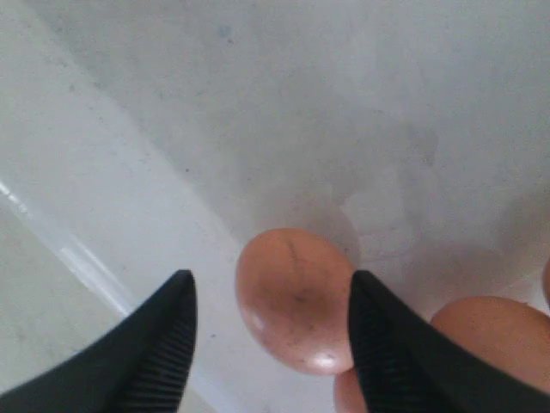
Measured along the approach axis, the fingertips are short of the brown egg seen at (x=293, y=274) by 2.3 centimeters.
